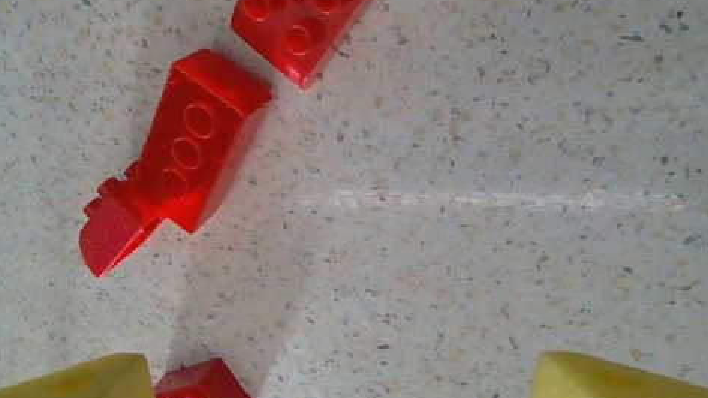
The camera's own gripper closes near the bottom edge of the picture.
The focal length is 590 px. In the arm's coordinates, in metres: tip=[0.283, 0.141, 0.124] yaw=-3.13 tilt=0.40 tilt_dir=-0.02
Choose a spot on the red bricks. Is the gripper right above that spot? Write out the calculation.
Red bricks: pixel (187, 157)
Spot straight below the gripper: (477, 127)
Gap right in the picture: about -0.098 m
Gap up in the picture: about -0.018 m
Picture right, in the arm's axes = (cos(yaw), sin(yaw)) = (cos(-3.13), sin(-3.13)) = (-1.000, -0.012)
Picture up, in the arm's axes = (-sin(yaw), cos(yaw)) = (0.012, -1.000)
Move = gap right * picture right + gap up * picture up = -0.098 * (-1.000, -0.012) + (-0.018) * (0.012, -1.000) = (0.098, 0.019) m
New position = tip + move = (0.283, 0.141) + (0.098, 0.019) = (0.381, 0.160) m
Distance to move = sqrt(0.098^2 + 0.019^2) = 0.100 m
Lined up (within 0.02 m)? 0.100 >= 0.02, so no
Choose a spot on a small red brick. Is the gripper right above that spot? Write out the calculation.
Small red brick: pixel (202, 397)
Spot straight below the gripper: (477, 127)
Gap right in the picture: about -0.115 m
Gap up in the picture: about -0.153 m
Picture right, in the arm's axes = (cos(yaw), sin(yaw)) = (cos(-3.13), sin(-3.13)) = (-1.000, -0.012)
Picture up, in the arm's axes = (-sin(yaw), cos(yaw)) = (0.012, -1.000)
Move = gap right * picture right + gap up * picture up = -0.115 * (-1.000, -0.012) + (-0.153) * (0.012, -1.000) = (0.113, 0.154) m
New position = tip + move = (0.283, 0.141) + (0.113, 0.154) = (0.396, 0.295) m
Distance to move = sqrt(0.113^2 + 0.154^2) = 0.191 m
Lined up (within 0.02 m)? 0.191 >= 0.02, so no
